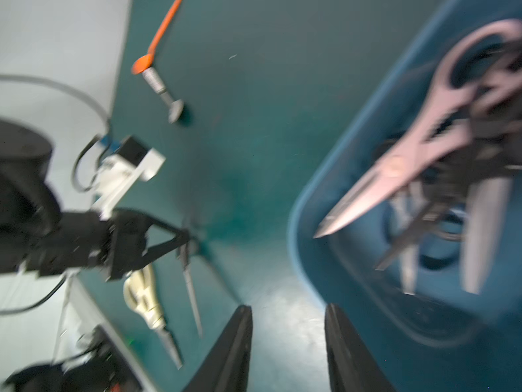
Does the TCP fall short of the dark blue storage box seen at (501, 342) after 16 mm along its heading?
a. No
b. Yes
b
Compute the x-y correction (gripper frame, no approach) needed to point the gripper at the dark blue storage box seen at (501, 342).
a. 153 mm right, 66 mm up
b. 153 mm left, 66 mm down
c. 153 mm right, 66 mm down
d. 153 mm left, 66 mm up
c
